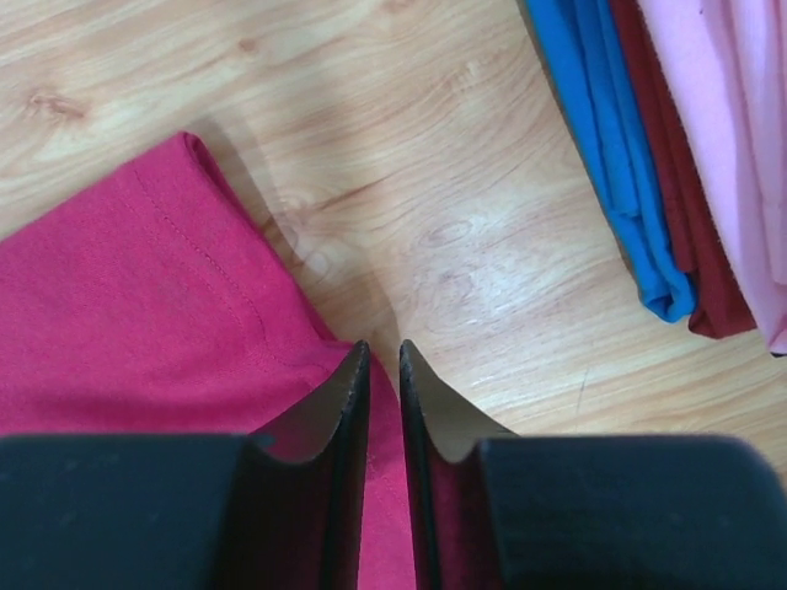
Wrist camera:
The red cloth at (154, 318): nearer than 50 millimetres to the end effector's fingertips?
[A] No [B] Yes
A
